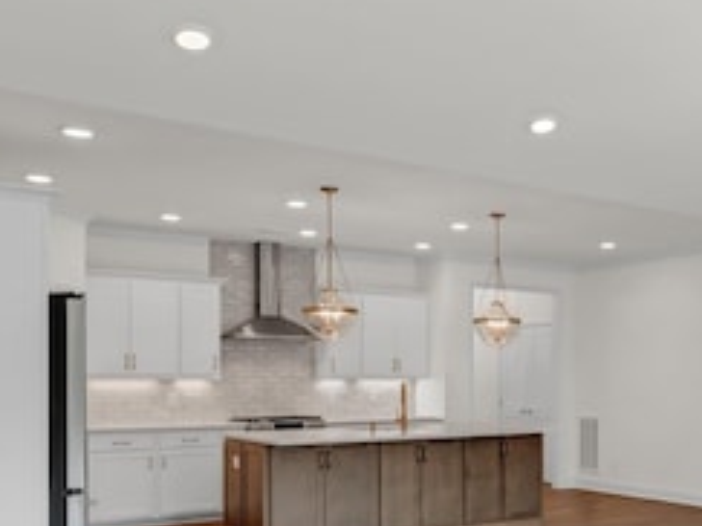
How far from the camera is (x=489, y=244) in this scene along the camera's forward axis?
9.18 metres

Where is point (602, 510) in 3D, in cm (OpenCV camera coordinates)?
(247, 245, 833)

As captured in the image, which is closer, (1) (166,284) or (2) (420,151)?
(2) (420,151)

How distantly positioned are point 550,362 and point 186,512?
485cm

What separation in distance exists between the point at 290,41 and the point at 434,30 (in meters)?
0.69

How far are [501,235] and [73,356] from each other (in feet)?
14.8

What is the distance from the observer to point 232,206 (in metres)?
7.74

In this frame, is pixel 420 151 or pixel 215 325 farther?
pixel 215 325

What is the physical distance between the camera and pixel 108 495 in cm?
811

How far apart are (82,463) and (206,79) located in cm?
223

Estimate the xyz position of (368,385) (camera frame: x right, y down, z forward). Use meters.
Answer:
(0.23, 1.38, 10.02)

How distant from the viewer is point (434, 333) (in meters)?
10.1

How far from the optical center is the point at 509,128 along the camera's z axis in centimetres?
561

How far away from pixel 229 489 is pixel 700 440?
4686mm

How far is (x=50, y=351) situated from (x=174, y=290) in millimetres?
3517

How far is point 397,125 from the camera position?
5.49m

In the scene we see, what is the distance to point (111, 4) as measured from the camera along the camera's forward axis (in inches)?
171

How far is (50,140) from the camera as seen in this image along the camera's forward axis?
19.9 feet

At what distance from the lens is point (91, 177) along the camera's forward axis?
274 inches

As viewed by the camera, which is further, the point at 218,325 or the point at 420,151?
the point at 218,325

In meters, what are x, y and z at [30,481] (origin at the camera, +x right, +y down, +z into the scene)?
(-1.61, 1.17, 5.06)
